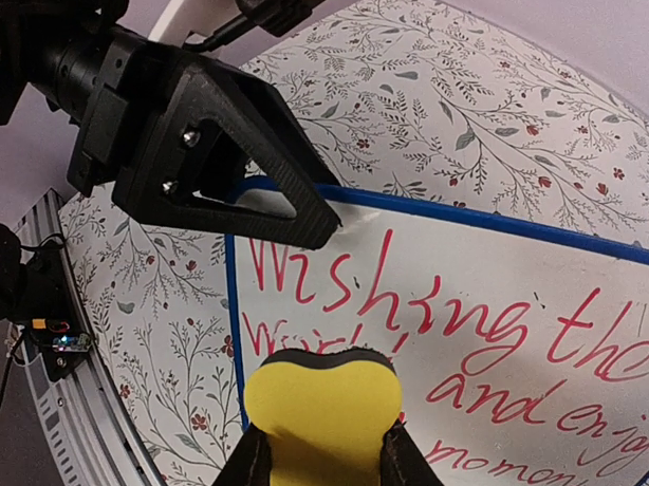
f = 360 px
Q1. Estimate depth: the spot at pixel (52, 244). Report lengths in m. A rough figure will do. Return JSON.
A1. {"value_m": 0.40}

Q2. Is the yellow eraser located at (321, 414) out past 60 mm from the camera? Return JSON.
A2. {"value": true}

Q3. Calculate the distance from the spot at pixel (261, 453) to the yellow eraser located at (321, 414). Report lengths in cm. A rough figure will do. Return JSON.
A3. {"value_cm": 2}

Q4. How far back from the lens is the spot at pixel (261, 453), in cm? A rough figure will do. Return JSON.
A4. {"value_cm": 8}

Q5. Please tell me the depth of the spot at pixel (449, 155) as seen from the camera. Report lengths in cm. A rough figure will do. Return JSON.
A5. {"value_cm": 36}

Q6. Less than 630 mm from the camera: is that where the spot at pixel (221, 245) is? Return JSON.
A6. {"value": true}

